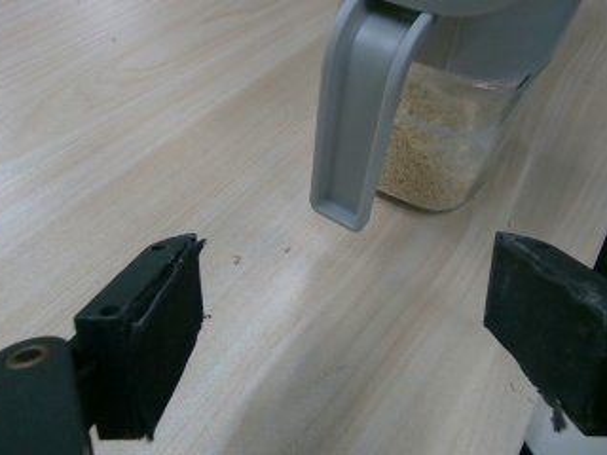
Which of the jar located at <442, 133> and the spot at pixel <190, 182> is at the front, depth-wise? The jar located at <442, 133>.
What's nearer the camera in this picture, the spot at pixel <120, 321> or the spot at pixel <50, 254>? The spot at pixel <120, 321>.
What depth does the camera see the spot at pixel <602, 217> at? Round it. Don't use digits. Eighteen centimetres.
Where along the depth axis is the spot at pixel <245, 435>, counting from the camera? Round it. Don't use digits. Thirteen centimetres.
What depth would a depth sensor at the camera report for the spot at pixel <404, 247>? Round it. Don't use digits. Seventeen centimetres.
What distance is the spot at pixel <232, 154> from the camera at? Round it. Don't use digits. Twenty centimetres.
